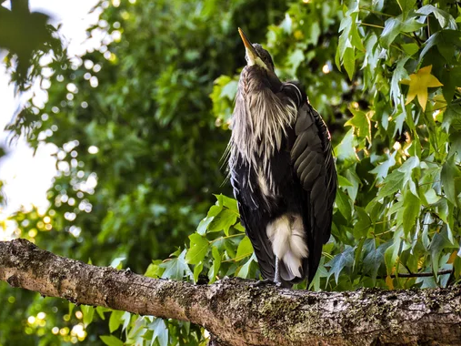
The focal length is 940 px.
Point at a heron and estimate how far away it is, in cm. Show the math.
Location: (281, 170)
Edge pixels: (239, 28), (297, 281)
Size in pixels = sqrt((297 - 239)^2 + (281 - 28)^2) = 260 px
Physical size: about 73.8 cm
Depth = focal length * physical size / size in pixels = 940 * 73.8 / 260 = 266.8 cm
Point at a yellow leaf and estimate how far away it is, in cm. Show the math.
Location: (421, 86)
Edge pixels: (405, 105), (432, 66)
Size in pixels = sqrt((432 - 405)^2 + (105 - 66)^2) = 47 px
Physical size: about 11.4 cm
Depth = focal length * physical size / size in pixels = 940 * 11.4 / 47 = 228.0 cm
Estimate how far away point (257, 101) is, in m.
2.757
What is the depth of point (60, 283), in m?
2.340
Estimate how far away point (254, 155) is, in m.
2.728
